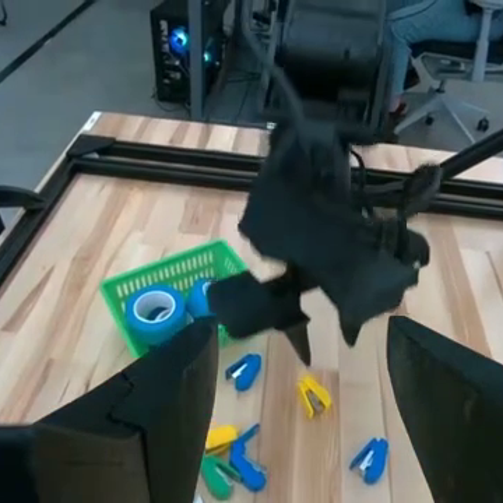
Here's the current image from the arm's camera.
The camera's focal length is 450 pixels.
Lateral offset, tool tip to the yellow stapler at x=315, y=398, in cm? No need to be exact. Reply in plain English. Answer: For the yellow stapler at x=315, y=398: 4 centimeters right.
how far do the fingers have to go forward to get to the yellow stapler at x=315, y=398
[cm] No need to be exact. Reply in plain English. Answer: About 28 centimeters along the axis.
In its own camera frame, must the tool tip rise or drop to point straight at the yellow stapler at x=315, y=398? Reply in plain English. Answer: Head down to aim at the yellow stapler at x=315, y=398.
